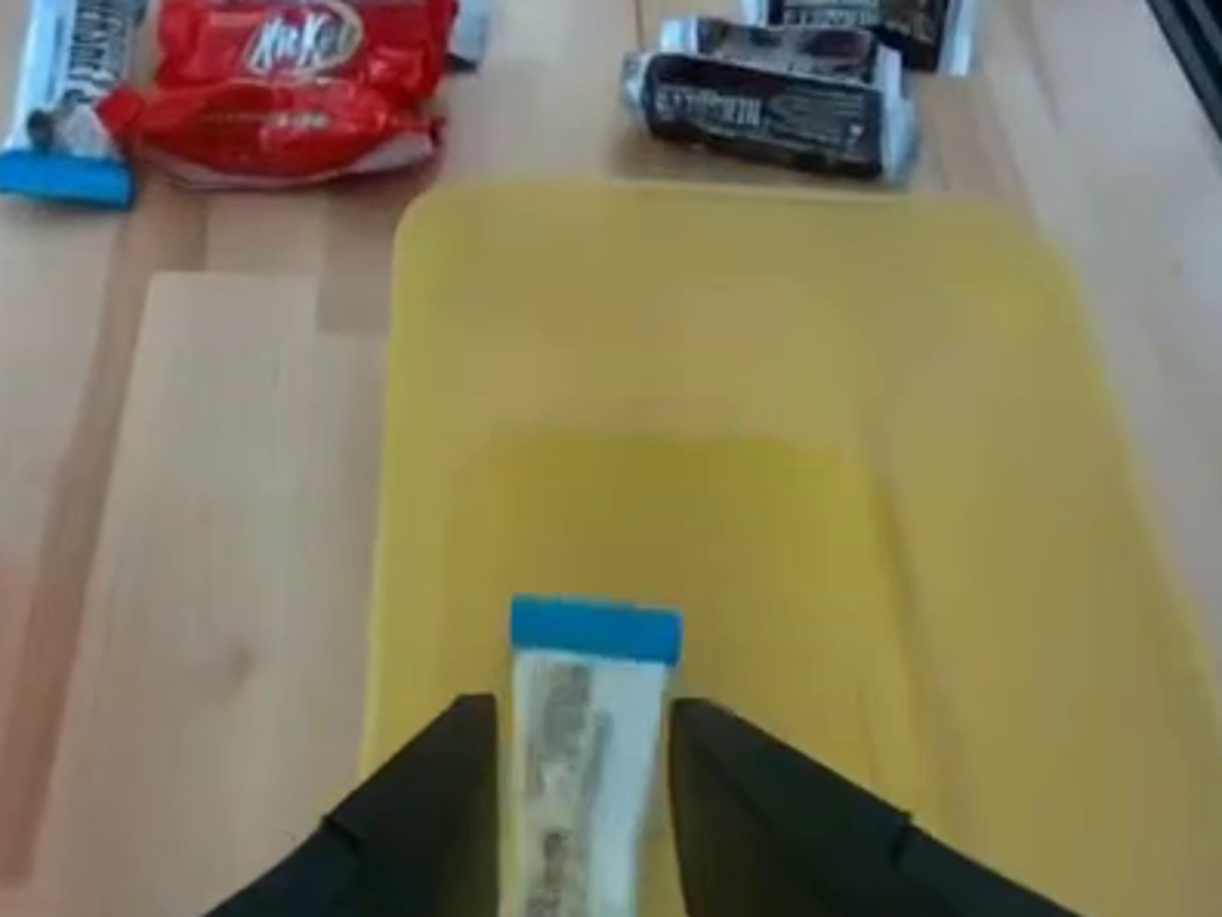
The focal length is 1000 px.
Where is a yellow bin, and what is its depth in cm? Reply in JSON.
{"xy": [797, 368], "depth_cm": 23.1}
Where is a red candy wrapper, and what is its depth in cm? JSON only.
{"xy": [282, 75], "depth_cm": 27.5}
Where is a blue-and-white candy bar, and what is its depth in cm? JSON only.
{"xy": [575, 850], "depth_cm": 17.0}
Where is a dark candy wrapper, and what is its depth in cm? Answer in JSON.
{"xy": [782, 100], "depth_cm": 28.7}
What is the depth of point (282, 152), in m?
0.27
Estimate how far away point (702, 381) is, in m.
0.23
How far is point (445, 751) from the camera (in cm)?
8.9
